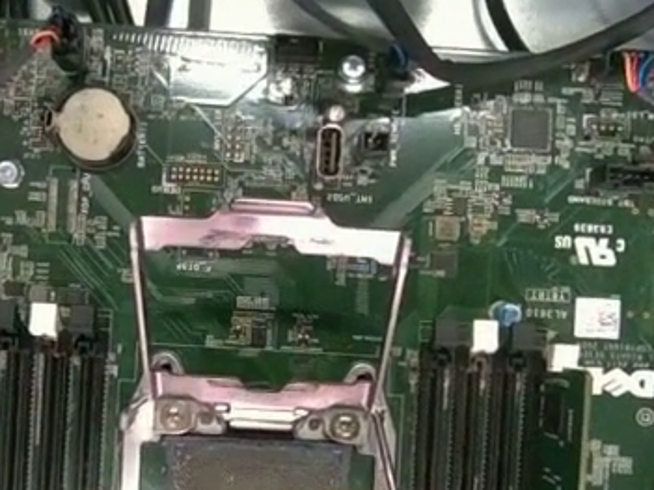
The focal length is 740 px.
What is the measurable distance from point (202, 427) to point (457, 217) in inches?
3.68

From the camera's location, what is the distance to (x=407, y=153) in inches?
8.48

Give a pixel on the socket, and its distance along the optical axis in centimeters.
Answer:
(250,468), 20.0 centimeters

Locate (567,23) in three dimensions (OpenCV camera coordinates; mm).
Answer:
(74, -68, 237)

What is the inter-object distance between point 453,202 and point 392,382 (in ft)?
0.179

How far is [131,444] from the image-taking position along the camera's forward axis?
199 mm

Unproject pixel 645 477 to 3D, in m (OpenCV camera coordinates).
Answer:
(0.092, 0.067, 0.210)

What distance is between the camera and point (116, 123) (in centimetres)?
20.4

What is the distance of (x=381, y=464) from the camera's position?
0.666ft

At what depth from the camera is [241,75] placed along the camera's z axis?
0.702 feet

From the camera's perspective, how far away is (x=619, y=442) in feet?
0.693

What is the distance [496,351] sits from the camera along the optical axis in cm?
20.0

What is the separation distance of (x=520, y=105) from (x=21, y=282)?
0.151 meters

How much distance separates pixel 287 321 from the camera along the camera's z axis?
20.8cm

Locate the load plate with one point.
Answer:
(271, 241)

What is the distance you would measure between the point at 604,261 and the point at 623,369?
32mm
